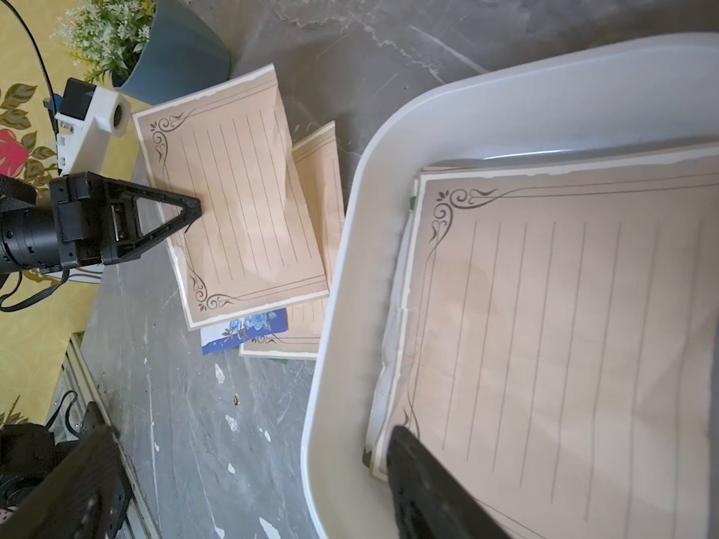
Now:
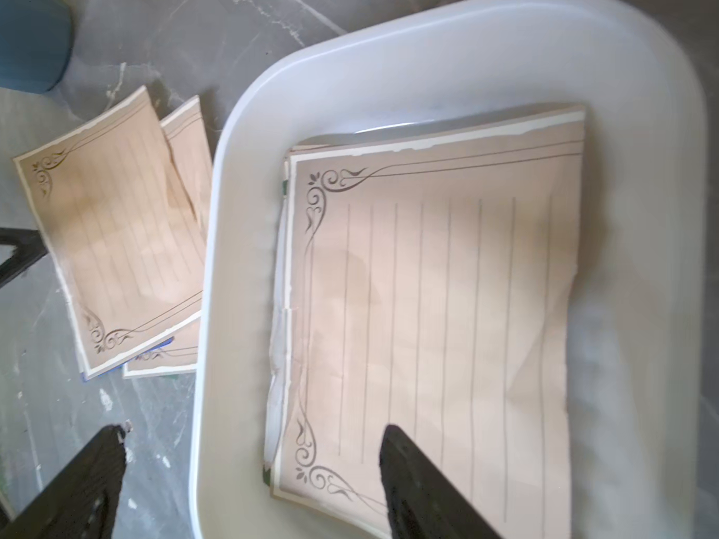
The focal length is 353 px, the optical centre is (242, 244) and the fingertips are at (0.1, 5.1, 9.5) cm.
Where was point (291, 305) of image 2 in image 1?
[408, 306]
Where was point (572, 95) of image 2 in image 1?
out of view
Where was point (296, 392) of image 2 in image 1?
[405, 384]
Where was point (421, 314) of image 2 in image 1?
[544, 326]
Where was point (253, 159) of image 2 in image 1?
[386, 176]
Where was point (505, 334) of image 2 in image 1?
[638, 353]
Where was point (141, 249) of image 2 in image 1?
[249, 228]
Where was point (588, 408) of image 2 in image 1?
out of view
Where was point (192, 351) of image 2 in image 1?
[305, 341]
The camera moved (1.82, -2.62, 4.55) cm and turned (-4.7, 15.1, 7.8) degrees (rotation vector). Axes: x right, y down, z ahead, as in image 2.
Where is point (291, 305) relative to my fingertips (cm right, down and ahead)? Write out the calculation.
In image 1: (408, 306)
Lens distortion: small
With the camera's turn undone = (408, 306) rotated by (4.7, -15.1, -7.8) degrees = (308, 258)
Disparity in y = 258 − 305 = -47 px
Pixels from centre = 258 − 244 = 14 px
Depth = (focal length × move down − pixels from centre × move ahead) ÷ disparity = (353 × (-2.62) − 14 × 4.55) ÷ (-47) = (-924.86 − 63.7) ÷ (-47) = -988.56 ÷ (-47) = 21.0 cm
Right of the camera ≈ 2.9 cm
Down from the camera ≈ 3.4 cm
Offset = (right, down, depth) − fingertips = (2.9, 3.4, 21.0) − (0.1, 5.1, 9.5) = (2.8, -1.7, 11.5) cm
If I closed now, would that point be between the fingertips? no
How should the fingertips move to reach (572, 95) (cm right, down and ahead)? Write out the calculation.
In image 1: out of view, so can't triangulate
Estimated depth ≈ 13.7 cm
Right of the camera ≈ 12.8 cm
Down from the camera ≈ -5.5 cm
Offset = (right, down, depth) − fingertips = (12.8, -5.5, 13.7) − (0.1, 5.1, 9.5) = (12.7, -10.6, 4.2) cm
If I closed now, would that point be between the fingertips? no
